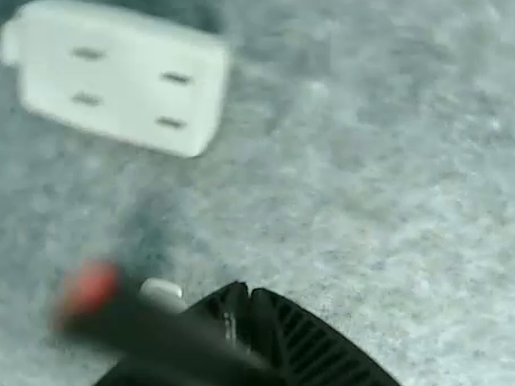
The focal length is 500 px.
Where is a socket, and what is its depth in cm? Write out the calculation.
Pixel: (117, 76)
Edge pixels: (94, 132), (128, 9)
Size in pixels = √((128 − 94)² + (132 − 9)²) = 128 px
Real size ≈ 3.3 cm
Depth = focal length × real size ÷ size in pixels = 500 × 3.3 ÷ 128 = 12.9 cm
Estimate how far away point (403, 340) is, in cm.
19.6
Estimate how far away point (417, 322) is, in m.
0.190
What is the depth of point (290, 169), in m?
0.154
